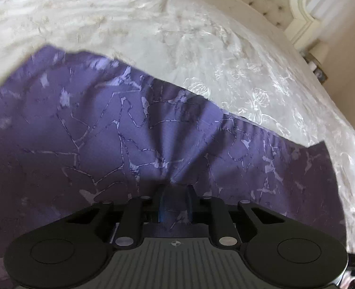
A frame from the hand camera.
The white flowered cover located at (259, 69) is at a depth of 406 mm.
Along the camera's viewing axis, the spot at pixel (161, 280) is 42 mm out.
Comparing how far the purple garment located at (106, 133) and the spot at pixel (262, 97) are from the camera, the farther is the spot at pixel (262, 97).
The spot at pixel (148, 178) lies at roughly 142 mm from the camera.
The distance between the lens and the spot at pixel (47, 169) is 111 mm.
